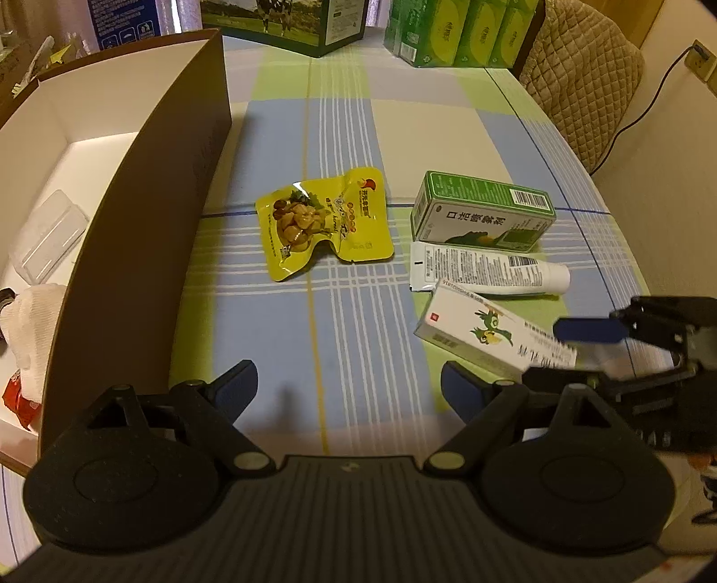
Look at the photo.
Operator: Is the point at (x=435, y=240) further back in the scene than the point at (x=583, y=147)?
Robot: No.
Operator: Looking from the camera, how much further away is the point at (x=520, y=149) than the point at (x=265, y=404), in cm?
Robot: 16.0 centimeters.
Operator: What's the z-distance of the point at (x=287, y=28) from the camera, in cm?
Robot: 37.6 centimeters.
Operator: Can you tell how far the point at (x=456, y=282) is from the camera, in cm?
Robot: 24.8 centimeters.
